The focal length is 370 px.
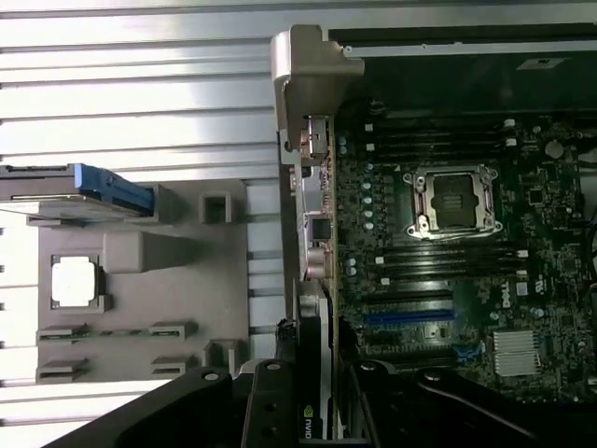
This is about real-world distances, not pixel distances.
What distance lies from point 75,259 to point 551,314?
0.50m

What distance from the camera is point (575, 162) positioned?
0.39 meters

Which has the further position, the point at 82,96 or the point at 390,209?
the point at 82,96

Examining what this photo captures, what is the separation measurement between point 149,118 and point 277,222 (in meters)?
0.18

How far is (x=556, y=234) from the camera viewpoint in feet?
1.27

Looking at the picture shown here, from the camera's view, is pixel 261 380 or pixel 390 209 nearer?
pixel 261 380

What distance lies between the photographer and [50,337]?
0.36m

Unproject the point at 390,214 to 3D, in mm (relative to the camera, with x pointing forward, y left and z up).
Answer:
(380, -96, 15)

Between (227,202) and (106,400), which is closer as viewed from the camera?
(227,202)

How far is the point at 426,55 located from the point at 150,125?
0.30m

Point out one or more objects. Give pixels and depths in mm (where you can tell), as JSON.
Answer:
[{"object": "motherboard", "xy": [465, 280], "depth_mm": 382}, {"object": "gpu", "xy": [314, 234]}]

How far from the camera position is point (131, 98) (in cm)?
40.5

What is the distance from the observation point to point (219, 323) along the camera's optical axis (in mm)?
387

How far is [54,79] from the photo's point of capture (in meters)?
0.41

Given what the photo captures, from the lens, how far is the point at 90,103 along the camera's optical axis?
1.325 ft

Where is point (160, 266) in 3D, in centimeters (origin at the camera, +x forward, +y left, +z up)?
(29.7, 11.1, -3.1)

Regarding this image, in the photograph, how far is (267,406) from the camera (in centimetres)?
8.5

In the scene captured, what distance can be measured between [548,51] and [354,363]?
0.849ft
